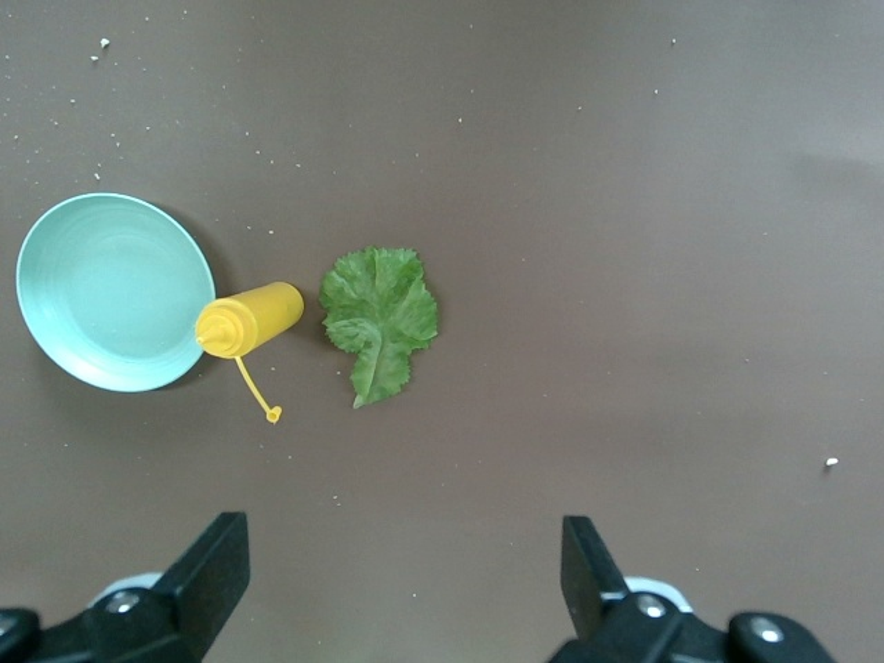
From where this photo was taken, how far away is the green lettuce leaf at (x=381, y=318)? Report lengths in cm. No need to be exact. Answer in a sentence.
From the lens, the green lettuce leaf at (x=381, y=318) is about 54 cm away.

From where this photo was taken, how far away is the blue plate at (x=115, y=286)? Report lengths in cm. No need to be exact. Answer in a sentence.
From the lens, the blue plate at (x=115, y=286) is about 54 cm away.

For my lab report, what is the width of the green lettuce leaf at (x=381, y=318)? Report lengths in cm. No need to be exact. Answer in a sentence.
A gripper closing on the green lettuce leaf at (x=381, y=318) needs an opening of about 11 cm.

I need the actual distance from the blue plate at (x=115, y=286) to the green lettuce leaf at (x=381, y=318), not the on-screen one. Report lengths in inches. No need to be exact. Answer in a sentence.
The 3D distance between the blue plate at (x=115, y=286) and the green lettuce leaf at (x=381, y=318) comes to 11 in.

